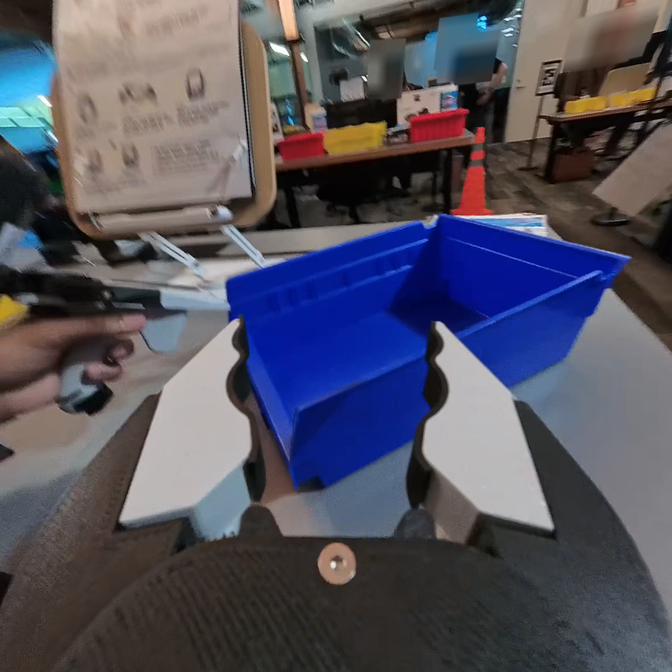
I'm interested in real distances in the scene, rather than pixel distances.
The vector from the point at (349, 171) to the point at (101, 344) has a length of 186.6 cm.
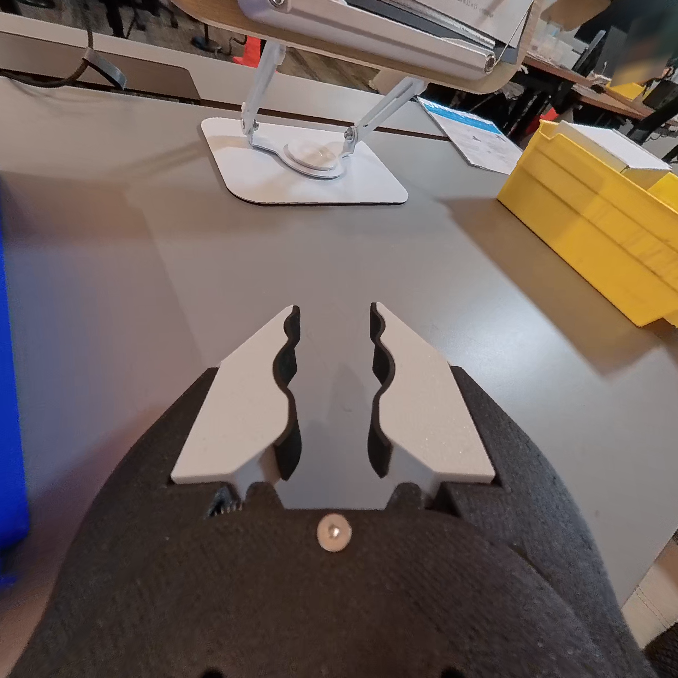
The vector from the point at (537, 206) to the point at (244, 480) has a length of 51.0 cm.
